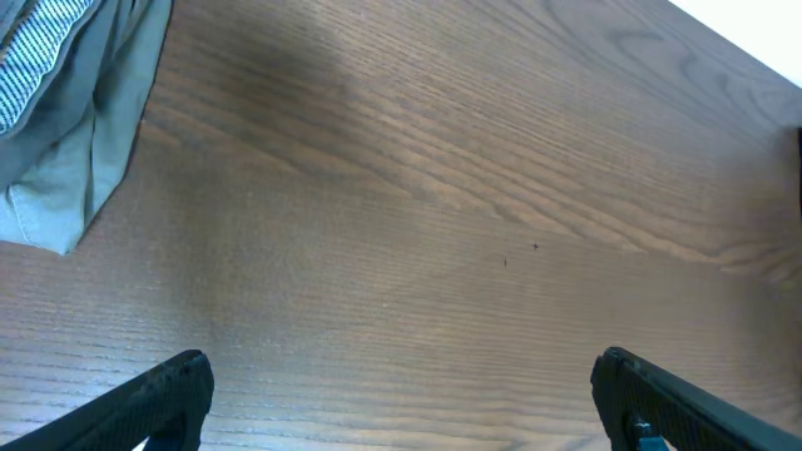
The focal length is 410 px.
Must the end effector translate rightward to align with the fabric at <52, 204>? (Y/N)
N.
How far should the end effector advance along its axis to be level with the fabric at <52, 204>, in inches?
I'd say 4.2 in.
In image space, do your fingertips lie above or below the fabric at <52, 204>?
In the photo, the fingertips are below the fabric at <52, 204>.
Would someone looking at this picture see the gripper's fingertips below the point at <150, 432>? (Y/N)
N.
